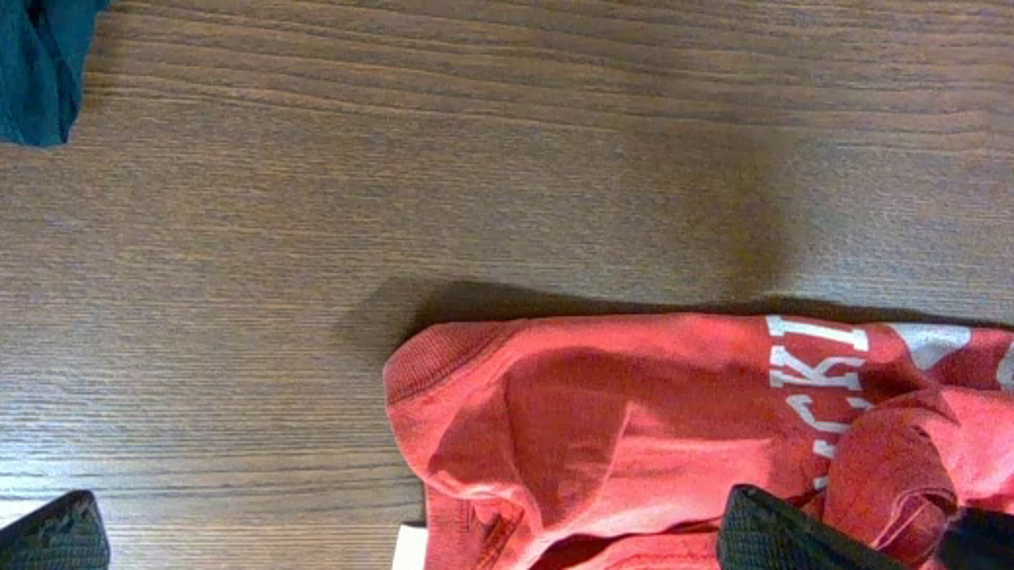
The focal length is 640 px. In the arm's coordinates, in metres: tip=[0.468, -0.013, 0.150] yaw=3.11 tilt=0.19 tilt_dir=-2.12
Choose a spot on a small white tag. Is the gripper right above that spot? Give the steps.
Small white tag: at (413, 533)
Going straight down, the gripper lands at: (379, 268)
Offset right in the image ~ 0.014 m
Offset up in the image ~ -0.125 m
Image right, in the arm's axes = (cos(yaw), sin(yaw)) = (cos(3.11), sin(3.11)) = (-1.000, 0.032)
Image up, in the arm's axes = (-sin(yaw), cos(yaw)) = (-0.032, -1.000)
Move = offset right * image right + offset up * image up = 0.014 * (-1.000, 0.032) + (-0.125) * (-0.032, -1.000) = (-0.010, 0.125) m
Target = tip + move = (0.468, -0.013) + (-0.010, 0.125) = (0.458, 0.112) m
Length of the move = sqrt((-0.010)**2 + 0.125**2) = 0.125 m
Lined up (within 0.02 m)? 0.125 >= 0.02, so no
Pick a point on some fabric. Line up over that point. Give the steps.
Fabric: at (583, 424)
Going straight down, the gripper lands at: (379, 268)
Offset right in the image ~ 0.076 m
Offset up in the image ~ -0.056 m
Image right, in the arm's axes = (cos(yaw), sin(yaw)) = (cos(3.11), sin(3.11)) = (-1.000, 0.032)
Image up, in the arm's axes = (-sin(yaw), cos(yaw)) = (-0.032, -1.000)
Move = offset right * image right + offset up * image up = 0.076 * (-1.000, 0.032) + (-0.056) * (-0.032, -1.000) = (-0.074, 0.058) m
Target = tip + move = (0.468, -0.013) + (-0.074, 0.058) = (0.394, 0.045) m
Length of the move = sqrt((-0.074)**2 + 0.058**2) = 0.094 m
Lined up before moving (within 0.02 m)? 0.094 >= 0.02, so no
